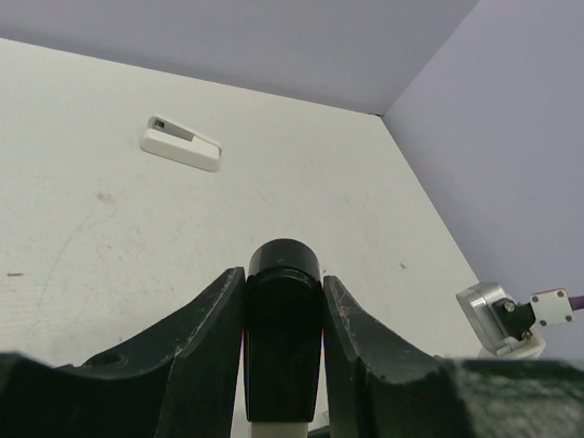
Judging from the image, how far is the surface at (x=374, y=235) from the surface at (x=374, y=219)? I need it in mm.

36 millimeters

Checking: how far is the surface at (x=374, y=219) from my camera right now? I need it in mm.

712 millimeters

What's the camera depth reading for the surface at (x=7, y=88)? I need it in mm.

507 millimeters

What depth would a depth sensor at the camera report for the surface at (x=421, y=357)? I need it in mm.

75 millimeters

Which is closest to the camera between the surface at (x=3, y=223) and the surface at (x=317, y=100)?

the surface at (x=3, y=223)

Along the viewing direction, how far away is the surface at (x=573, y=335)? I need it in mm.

668 millimeters

